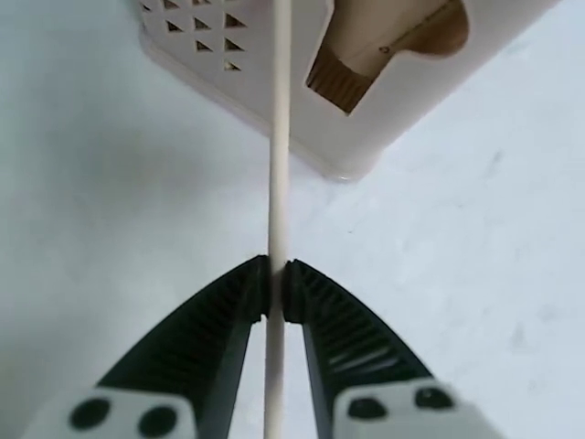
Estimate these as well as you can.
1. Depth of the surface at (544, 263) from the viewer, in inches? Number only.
9.9
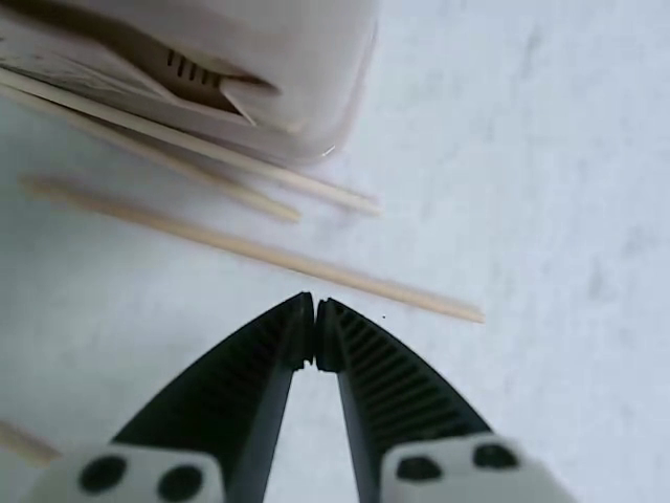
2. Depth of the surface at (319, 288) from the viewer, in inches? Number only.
8.0
